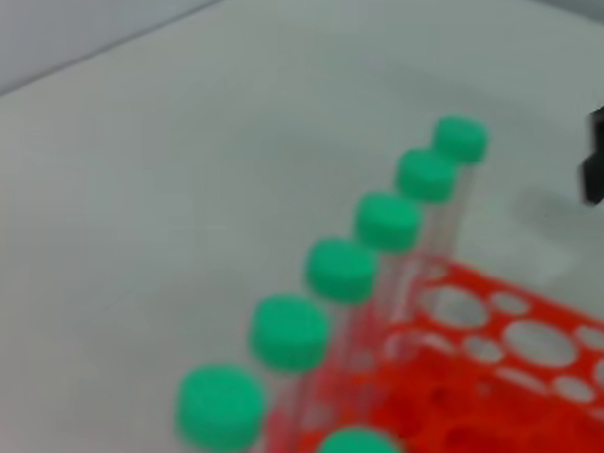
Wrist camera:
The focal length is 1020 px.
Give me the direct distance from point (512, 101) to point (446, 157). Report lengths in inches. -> 14.3 in
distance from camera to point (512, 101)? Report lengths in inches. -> 27.5 in
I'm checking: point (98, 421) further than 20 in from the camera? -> no
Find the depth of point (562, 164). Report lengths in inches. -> 24.8 in
